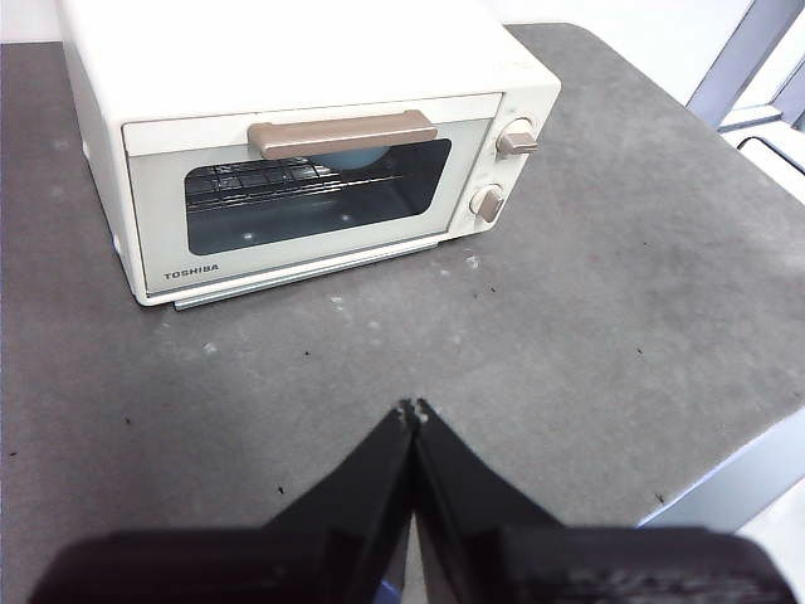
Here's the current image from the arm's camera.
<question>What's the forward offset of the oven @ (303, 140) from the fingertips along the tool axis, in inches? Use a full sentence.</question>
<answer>The approach-axis offset between the TCP and the oven @ (303, 140) is 11.2 inches.</answer>
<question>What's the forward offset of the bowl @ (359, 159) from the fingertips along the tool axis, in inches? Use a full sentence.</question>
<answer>The approach-axis offset between the TCP and the bowl @ (359, 159) is 15.0 inches.</answer>
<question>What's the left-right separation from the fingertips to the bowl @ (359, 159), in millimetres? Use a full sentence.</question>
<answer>Lining my fingers up with the bowl @ (359, 159) takes a sideways move of 45 millimetres left.</answer>
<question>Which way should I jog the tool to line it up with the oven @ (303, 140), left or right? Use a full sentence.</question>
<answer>To line up with the oven @ (303, 140), the gripper must shift left.</answer>
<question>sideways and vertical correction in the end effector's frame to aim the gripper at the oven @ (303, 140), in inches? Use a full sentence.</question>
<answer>It's 2.8 inches left and 1.5 inches up in the gripper's frame.</answer>
